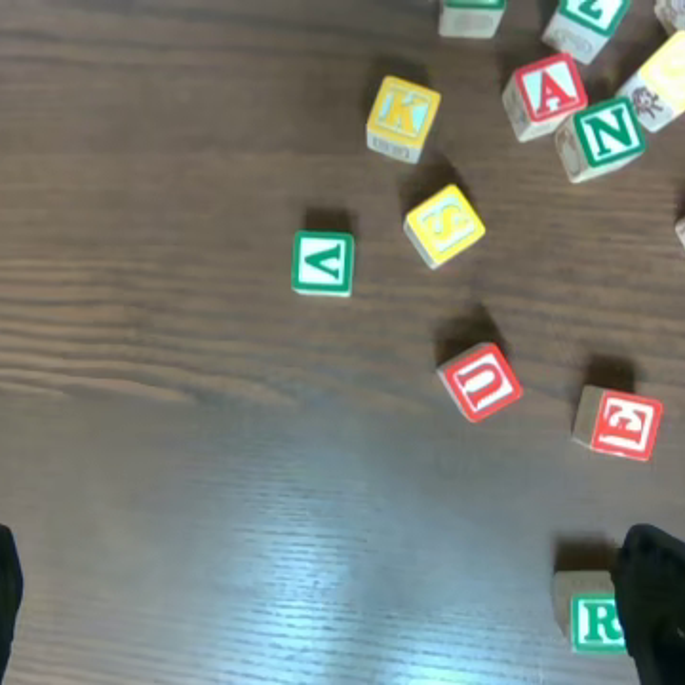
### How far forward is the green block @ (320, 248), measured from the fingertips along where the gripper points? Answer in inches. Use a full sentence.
Counting only the direction the gripper points, the green block @ (320, 248) is ahead of the jaw tips by 9.3 in.

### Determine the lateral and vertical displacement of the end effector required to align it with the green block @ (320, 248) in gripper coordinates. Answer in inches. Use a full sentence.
It's 0.2 in right and 0.9 in down in the gripper's frame.

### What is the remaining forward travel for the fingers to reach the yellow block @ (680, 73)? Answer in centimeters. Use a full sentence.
Along where the gripper points, the separation between its tips and the yellow block @ (680, 73) is 25.7 cm.

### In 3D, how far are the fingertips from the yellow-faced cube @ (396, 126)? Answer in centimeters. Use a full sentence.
Measured from the fingertips, the yellow-faced cube @ (396, 126) is 26.5 cm away.

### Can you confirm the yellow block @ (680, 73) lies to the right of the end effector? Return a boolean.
true

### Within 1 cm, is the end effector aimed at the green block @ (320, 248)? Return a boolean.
false

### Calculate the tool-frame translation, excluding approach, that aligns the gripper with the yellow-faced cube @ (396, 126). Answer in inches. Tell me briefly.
The gripper should go 1.7 in right and 1.3 in up.

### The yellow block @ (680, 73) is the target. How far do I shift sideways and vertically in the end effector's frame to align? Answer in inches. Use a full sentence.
It's 7.1 in right and 2.3 in up in the gripper's frame.

